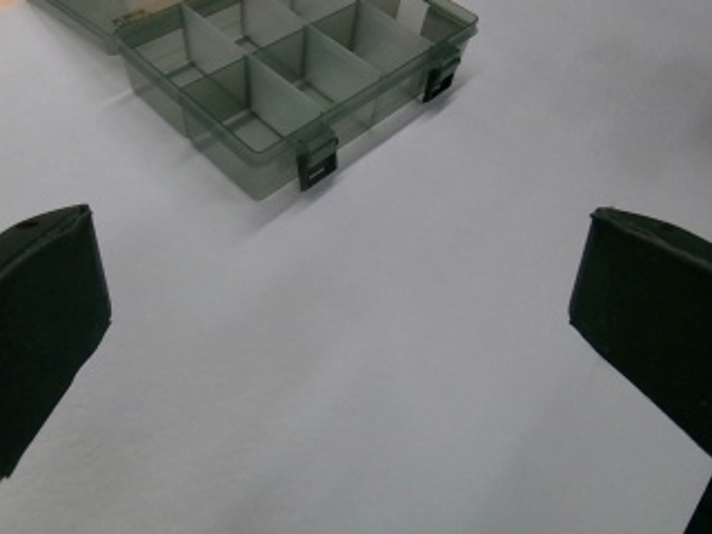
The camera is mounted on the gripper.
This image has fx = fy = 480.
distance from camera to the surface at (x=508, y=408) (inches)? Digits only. 9.0
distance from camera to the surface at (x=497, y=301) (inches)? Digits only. 10.2
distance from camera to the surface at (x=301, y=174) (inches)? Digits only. 10.3
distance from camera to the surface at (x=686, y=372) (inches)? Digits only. 2.9
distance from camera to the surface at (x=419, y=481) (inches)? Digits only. 8.1
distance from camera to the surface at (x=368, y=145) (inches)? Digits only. 12.0
